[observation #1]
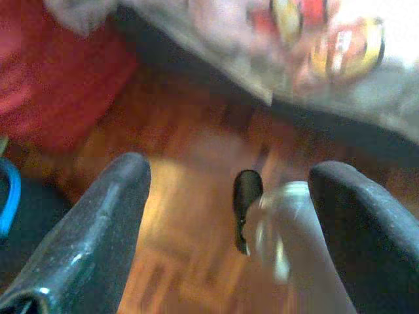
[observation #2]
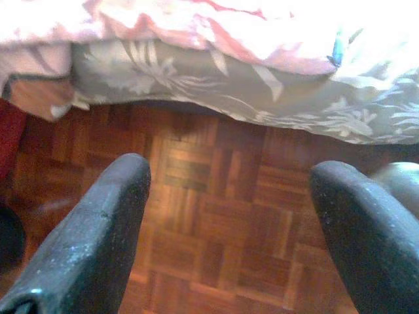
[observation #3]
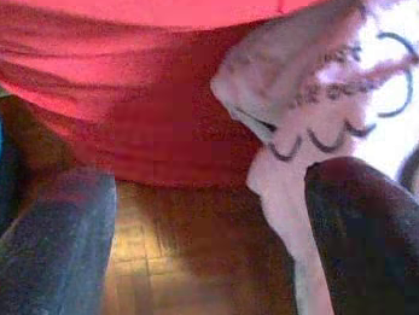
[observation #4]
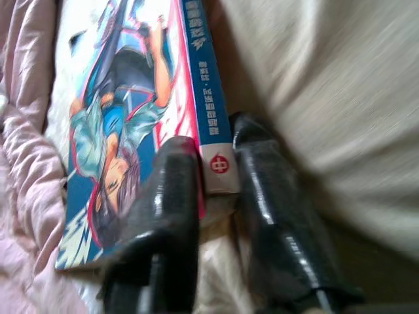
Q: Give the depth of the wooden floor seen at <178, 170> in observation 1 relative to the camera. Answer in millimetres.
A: 664 mm
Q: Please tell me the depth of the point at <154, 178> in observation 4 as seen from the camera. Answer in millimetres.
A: 74 mm
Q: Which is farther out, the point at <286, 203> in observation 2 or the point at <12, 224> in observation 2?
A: the point at <12, 224> in observation 2
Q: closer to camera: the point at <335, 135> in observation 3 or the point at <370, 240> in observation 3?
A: the point at <370, 240> in observation 3
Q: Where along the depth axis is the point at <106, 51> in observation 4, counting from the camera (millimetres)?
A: 216 mm
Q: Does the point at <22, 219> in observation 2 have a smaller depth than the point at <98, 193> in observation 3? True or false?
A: false
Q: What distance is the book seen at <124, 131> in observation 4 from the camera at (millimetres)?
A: 165 mm
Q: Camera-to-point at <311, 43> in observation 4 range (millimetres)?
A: 82 mm
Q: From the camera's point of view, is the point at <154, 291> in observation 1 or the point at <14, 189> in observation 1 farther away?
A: the point at <154, 291> in observation 1
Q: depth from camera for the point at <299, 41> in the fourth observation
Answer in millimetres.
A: 86 mm
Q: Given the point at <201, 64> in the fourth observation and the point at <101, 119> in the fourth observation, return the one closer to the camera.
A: the point at <201, 64> in the fourth observation
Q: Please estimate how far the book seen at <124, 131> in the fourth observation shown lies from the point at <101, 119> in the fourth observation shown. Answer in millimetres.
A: 42 mm
